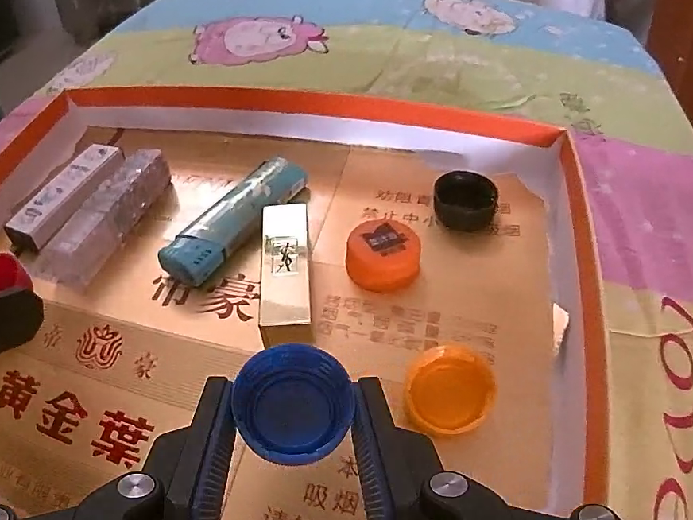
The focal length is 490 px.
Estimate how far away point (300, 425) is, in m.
0.114
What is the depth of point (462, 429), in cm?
14.2
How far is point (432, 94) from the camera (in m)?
0.295
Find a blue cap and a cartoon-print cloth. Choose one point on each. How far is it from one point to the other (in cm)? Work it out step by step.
Blue cap: at (290, 396), depth ≈ 11.7 cm
Cartoon-print cloth: at (687, 493), depth ≈ 12.3 cm
Difference in the image plane ≈ 15.5 cm
Depth difference = 12.3 − 11.7 = 0.6 cm
Straight-line distance = √(difference in the image plane² + depth difference²) = √(15.5² + 0.6²) = 15.5 cm
